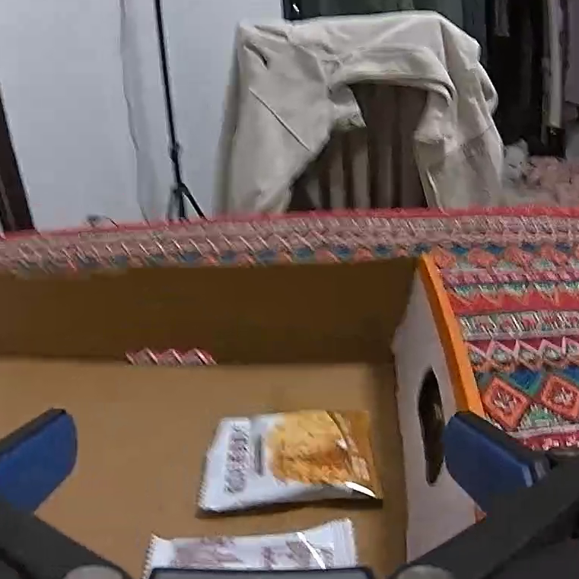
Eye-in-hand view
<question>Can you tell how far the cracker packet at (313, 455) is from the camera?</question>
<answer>10.0 inches.</answer>
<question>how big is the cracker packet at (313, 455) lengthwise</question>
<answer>3.2 inches.</answer>
